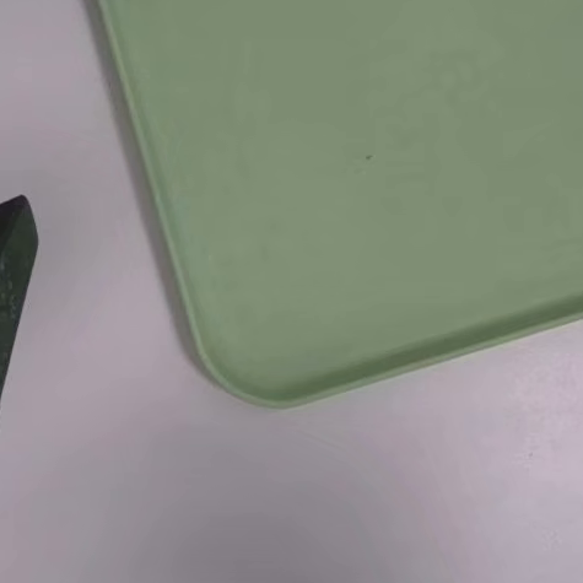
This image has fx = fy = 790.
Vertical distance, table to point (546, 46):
0.0 inches
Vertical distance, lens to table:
12.7 inches
